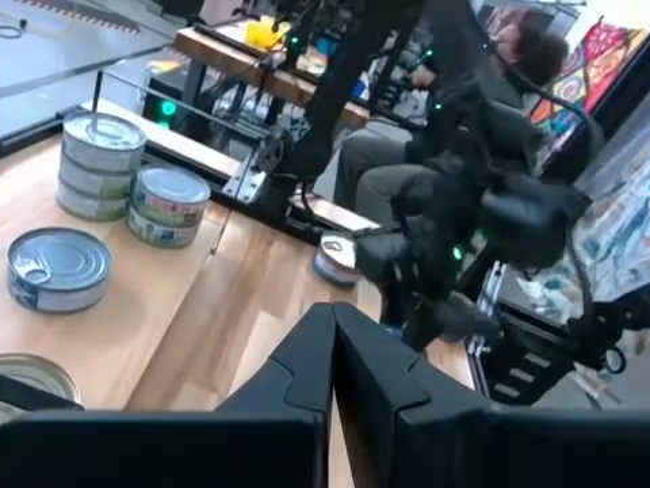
Of the surface at [595, 288] and the surface at [367, 355], the one nearer the lens is the surface at [367, 355].
The 3D distance between the surface at [358, 452] and the surface at [129, 326] comes to 36.6 cm.
In this image, the depth of the surface at [23, 71] is roughly 268.5 cm.
The surface at [129, 326] has a depth from the camera of 39.2 cm.
In this photo, of the surface at [471, 170] and the surface at [358, 452], the one closer to the camera is the surface at [358, 452].
Measured from the camera, the surface at [444, 240] is 41.9 cm away.
From the surface at [23, 71] to the surface at [367, 355] it is 345.0 cm.
